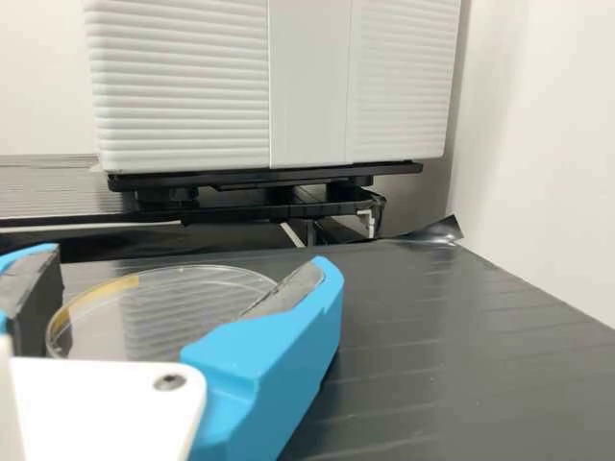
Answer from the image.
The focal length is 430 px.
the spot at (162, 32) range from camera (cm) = 30
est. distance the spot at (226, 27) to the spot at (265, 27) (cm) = 3
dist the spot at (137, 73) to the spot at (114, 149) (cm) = 6
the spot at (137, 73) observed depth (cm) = 30
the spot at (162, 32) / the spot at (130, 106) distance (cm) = 6
